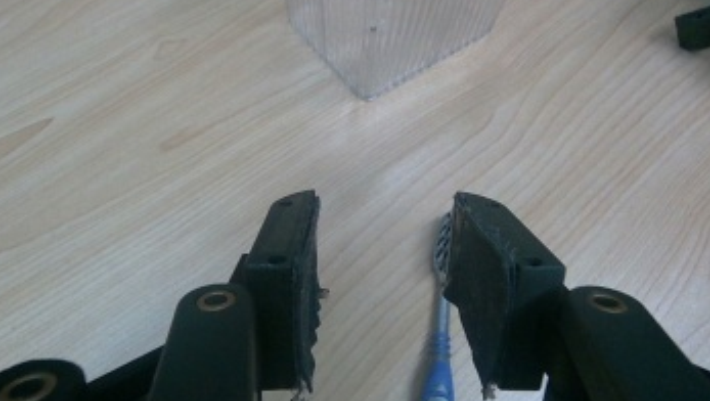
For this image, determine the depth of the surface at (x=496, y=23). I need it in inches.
11.0

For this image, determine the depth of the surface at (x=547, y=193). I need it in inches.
8.9

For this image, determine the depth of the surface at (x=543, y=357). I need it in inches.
3.1

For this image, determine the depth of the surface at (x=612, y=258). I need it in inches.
8.4

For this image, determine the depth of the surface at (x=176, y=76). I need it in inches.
9.7

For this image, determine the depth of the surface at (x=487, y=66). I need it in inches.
10.3

